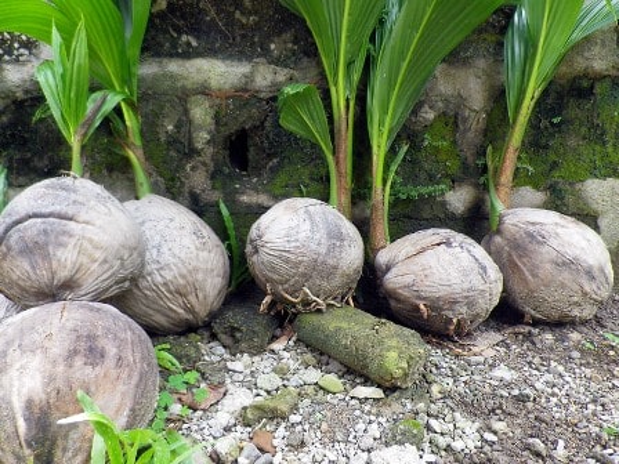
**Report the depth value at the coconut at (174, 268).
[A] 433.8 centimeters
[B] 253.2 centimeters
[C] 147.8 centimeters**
C

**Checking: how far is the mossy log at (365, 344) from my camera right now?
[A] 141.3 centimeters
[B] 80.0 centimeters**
A

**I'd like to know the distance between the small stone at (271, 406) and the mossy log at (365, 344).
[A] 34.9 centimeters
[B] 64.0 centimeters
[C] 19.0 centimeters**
C

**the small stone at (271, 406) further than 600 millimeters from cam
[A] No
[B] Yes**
B

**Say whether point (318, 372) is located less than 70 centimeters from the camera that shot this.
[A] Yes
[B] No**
B

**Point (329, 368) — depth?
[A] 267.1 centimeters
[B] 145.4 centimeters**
B

